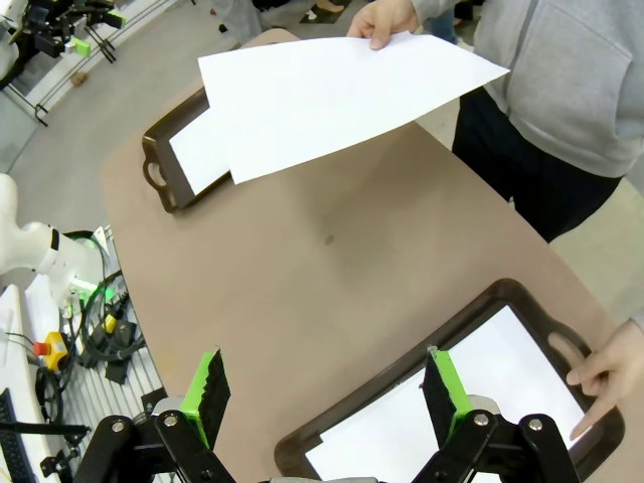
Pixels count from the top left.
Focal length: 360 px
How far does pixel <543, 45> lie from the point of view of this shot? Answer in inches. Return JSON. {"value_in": 13.7}
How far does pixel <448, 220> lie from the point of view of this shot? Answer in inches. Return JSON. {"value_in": 19.8}
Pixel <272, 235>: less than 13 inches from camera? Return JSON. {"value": false}
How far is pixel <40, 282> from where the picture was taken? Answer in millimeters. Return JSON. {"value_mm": 905}
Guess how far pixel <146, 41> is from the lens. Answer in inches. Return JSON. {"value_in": 111.6}
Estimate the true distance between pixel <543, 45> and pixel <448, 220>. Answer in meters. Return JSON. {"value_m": 0.284}
